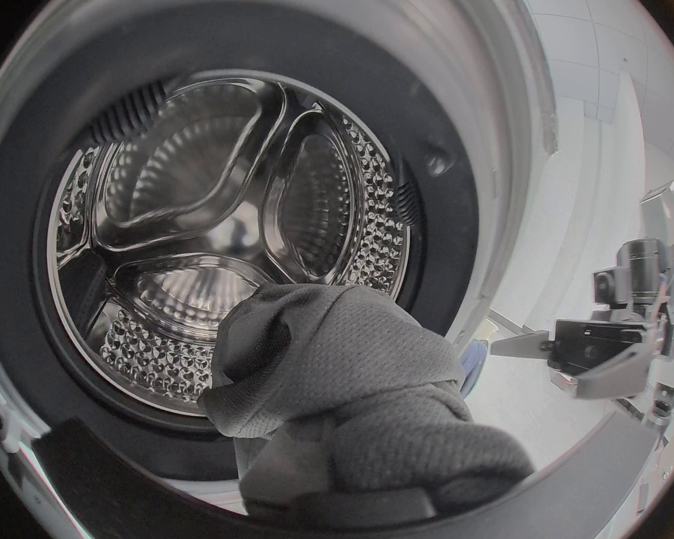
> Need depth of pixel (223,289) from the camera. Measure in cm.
33.0cm
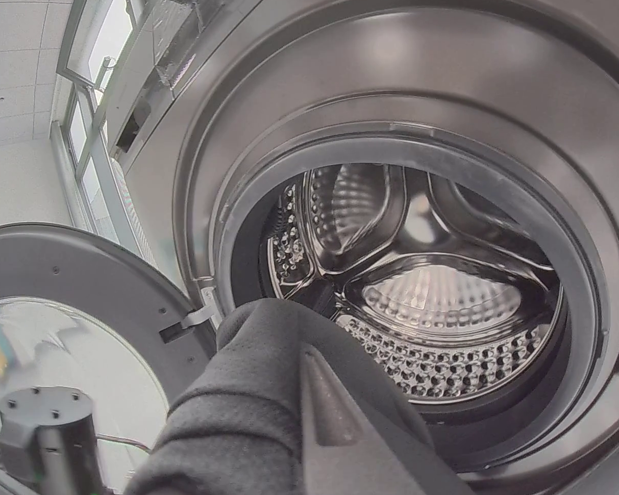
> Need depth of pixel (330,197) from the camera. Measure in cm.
50.2cm
